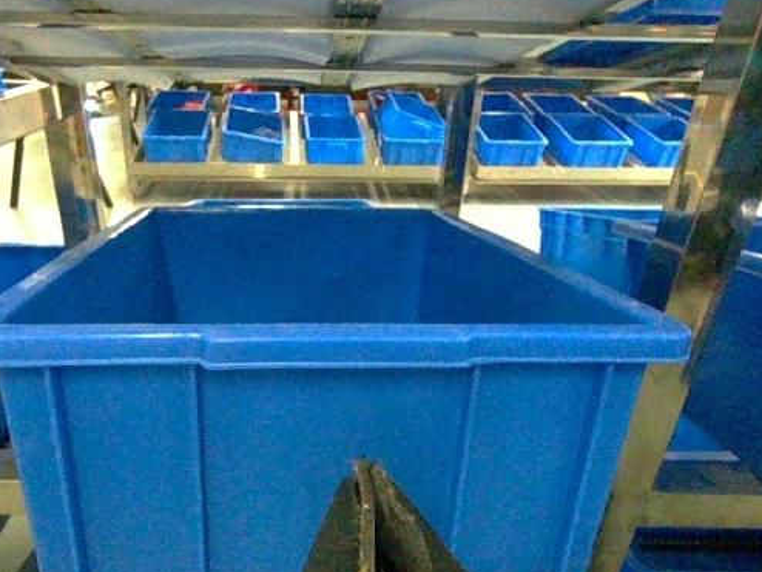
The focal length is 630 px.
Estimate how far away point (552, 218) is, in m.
1.083
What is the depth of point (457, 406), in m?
0.306
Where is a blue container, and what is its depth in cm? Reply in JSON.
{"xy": [312, 343], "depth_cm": 27.9}
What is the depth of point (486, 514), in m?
0.339
